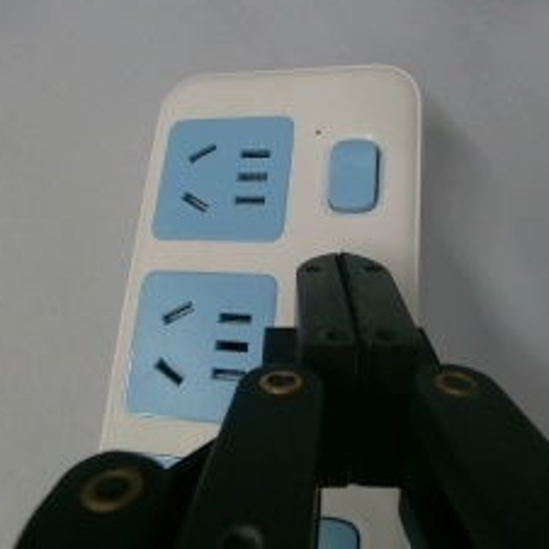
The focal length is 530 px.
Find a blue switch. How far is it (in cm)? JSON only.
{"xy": [353, 178], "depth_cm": 12.4}
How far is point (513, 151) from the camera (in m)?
0.15
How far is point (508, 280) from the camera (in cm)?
13.9
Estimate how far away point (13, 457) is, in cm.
15.6
